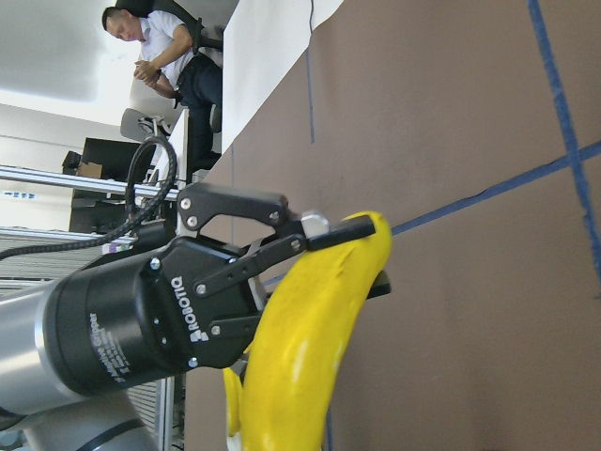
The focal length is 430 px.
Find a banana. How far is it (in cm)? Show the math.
Pixel: (310, 315)
Endpoints: (263, 314), (346, 344)
Apparent size = √((346 − 263)² + (344 − 314)²) = 88 px
Physical size ≈ 4.2 cm
Distance from the camera = focal length × physical size / apparent size = 430 × 4.2 / 88 = 20.5 cm
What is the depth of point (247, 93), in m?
1.363
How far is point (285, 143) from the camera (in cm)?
83.5
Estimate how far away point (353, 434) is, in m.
0.558
